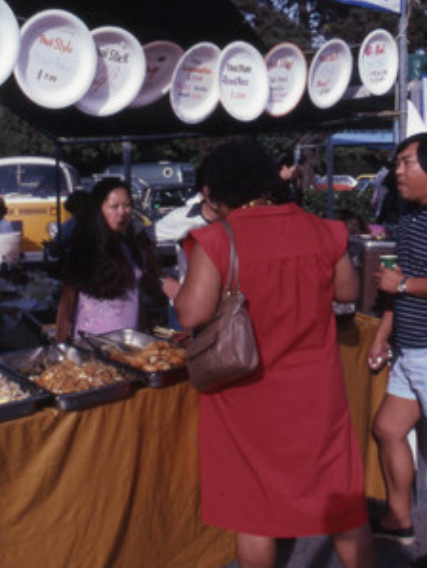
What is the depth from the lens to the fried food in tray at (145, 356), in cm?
291.5
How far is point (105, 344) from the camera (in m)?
3.19
